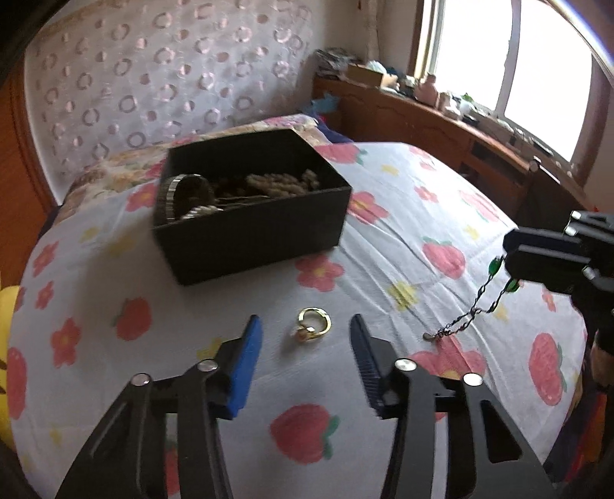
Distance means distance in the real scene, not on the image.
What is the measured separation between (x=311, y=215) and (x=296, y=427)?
0.127 m

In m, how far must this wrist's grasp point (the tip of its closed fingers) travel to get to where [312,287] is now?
0.037

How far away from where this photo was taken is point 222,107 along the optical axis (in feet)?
5.027

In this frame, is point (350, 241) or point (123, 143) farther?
point (123, 143)

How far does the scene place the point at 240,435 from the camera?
96 millimetres

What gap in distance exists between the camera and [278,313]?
14.7 centimetres

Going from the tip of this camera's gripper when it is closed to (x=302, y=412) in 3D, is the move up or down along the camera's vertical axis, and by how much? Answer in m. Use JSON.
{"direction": "down", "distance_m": 0.046}

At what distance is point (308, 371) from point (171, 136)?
6.633 ft

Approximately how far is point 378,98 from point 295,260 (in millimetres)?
1641

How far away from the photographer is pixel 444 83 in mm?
1210

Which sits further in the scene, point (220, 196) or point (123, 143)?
point (123, 143)

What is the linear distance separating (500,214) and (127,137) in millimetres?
2129

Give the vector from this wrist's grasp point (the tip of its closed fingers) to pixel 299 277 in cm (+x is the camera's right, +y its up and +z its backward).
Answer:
(-0.5, 2.3, -3.7)

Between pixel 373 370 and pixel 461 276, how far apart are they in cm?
15.6

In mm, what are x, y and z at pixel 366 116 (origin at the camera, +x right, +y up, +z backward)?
(430, 1046, -1439)

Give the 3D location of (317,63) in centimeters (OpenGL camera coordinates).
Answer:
(9.3, 177.2, -156.6)

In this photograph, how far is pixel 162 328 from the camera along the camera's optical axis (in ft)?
0.428

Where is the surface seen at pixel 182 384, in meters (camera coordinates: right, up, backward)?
(-0.041, -0.040, -0.062)

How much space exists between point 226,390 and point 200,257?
93 millimetres

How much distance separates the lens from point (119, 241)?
0.176 metres

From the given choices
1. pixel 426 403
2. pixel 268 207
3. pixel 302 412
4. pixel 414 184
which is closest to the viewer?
pixel 426 403

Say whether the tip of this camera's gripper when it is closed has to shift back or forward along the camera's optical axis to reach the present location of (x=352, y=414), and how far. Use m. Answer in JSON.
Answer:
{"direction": "back", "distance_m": 0.023}

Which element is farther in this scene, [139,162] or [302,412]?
[139,162]

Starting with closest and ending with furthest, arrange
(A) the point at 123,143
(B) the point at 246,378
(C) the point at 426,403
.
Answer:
(C) the point at 426,403, (B) the point at 246,378, (A) the point at 123,143

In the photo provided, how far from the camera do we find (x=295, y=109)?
71.81 inches

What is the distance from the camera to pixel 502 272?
0.617 ft

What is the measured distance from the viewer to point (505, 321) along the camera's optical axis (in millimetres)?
149
